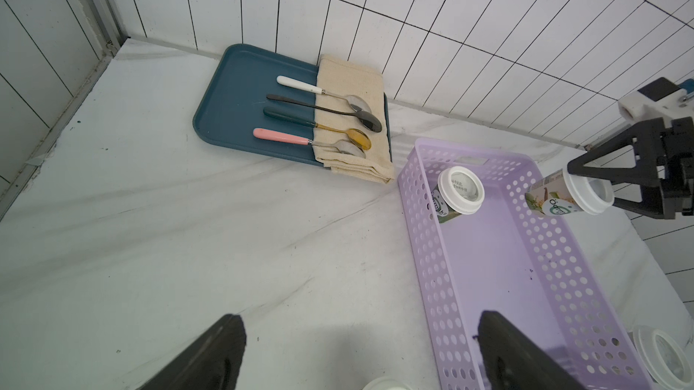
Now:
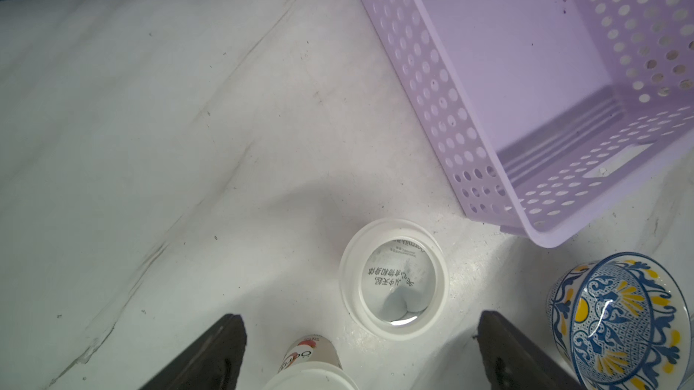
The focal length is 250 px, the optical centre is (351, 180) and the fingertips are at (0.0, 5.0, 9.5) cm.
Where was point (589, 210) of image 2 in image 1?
out of view
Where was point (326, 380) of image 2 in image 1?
out of view
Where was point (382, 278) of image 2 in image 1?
out of view
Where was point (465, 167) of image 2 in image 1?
[454, 364]
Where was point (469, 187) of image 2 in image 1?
[454, 384]
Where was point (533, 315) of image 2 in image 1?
out of view
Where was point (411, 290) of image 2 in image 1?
out of view
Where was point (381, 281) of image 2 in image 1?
out of view
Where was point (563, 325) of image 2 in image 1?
out of view
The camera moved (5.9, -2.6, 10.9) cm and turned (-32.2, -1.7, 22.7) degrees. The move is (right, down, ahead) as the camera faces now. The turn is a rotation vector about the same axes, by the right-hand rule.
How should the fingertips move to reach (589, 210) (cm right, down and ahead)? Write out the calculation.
In image 1: out of view, so can't triangulate
Depth ≈ 17.7 cm
Right of the camera = (x − centre x) × depth ÷ focal length = (589 − 351) × 17.7 ÷ 250 = 16.9 cm
Down from the camera = (y − centre y) × depth ÷ focal length = (210 − 180) × 17.7 ÷ 250 = 2.1 cm
From the fingertips = (right, down, depth) − fingertips = (16.9, 2.1, 17.7) − (0.0, 5.0, 9.5) = (16.9, -2.9, 8.2) cm
If I closed now, would that point be between the fingertips? no
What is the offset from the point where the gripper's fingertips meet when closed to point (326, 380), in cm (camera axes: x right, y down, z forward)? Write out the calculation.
In image 1: out of view, so can't triangulate
Depth ≈ 14.3 cm
Right of the camera ≈ -1.5 cm
Down from the camera ≈ 10.7 cm
From the fingertips = (right, down, depth) − fingertips = (-1.5, 10.7, 14.3) − (0.0, 5.0, 9.5) = (-1.5, 5.7, 4.8) cm
If I closed now, would that point be between the fingertips? no
